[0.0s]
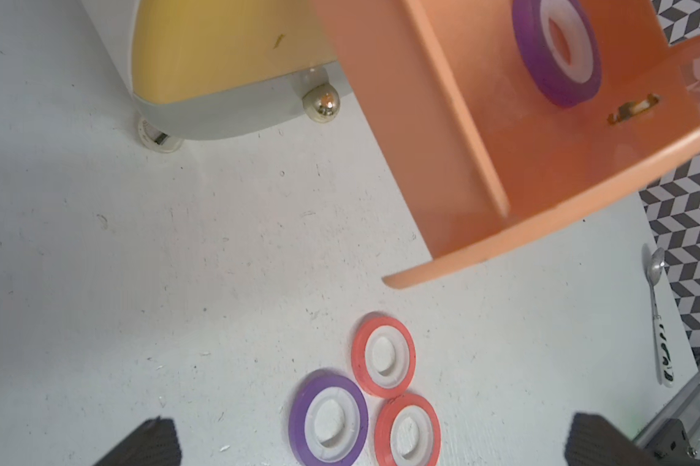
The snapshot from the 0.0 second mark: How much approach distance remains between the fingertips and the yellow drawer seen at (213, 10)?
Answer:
Close to 0.070 m.
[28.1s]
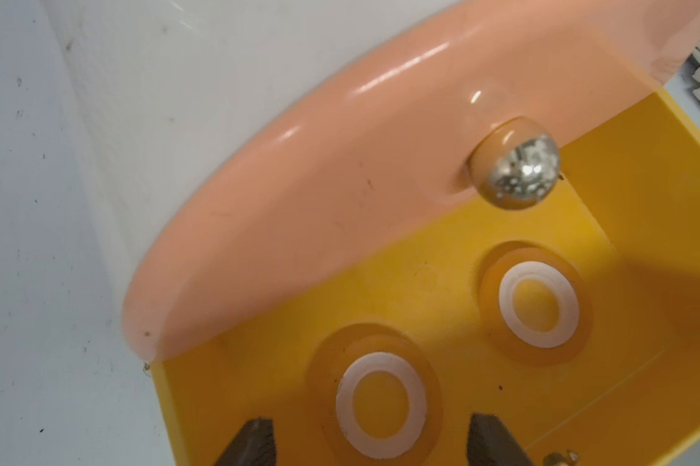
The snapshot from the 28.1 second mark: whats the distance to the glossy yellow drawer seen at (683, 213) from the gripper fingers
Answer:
About 0.187 m.
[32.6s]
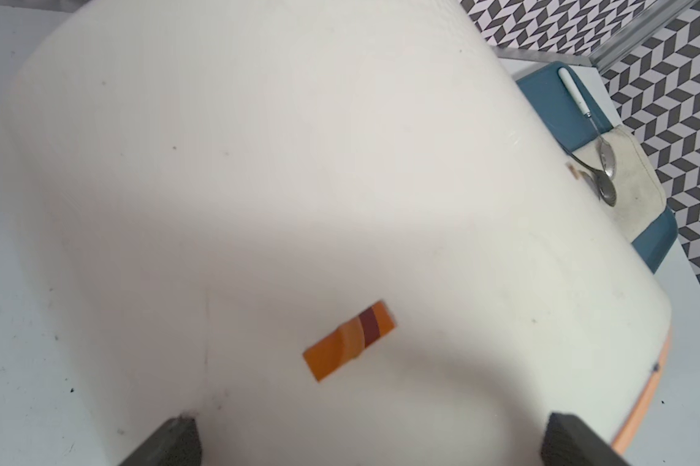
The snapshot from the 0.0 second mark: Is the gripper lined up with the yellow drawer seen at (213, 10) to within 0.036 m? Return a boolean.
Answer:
false
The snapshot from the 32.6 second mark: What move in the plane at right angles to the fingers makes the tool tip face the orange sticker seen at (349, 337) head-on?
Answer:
Jog 0.002 m right and 0.014 m up.
